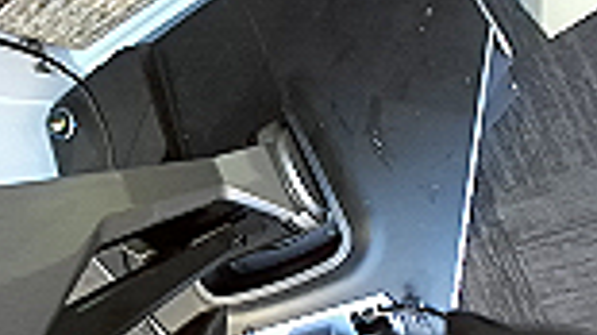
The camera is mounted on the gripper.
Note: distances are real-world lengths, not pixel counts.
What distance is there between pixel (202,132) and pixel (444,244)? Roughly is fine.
35 cm

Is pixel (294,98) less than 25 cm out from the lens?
no

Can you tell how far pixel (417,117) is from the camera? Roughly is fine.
38 cm

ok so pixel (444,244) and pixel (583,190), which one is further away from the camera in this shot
pixel (583,190)

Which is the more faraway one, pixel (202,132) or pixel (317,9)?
pixel (202,132)

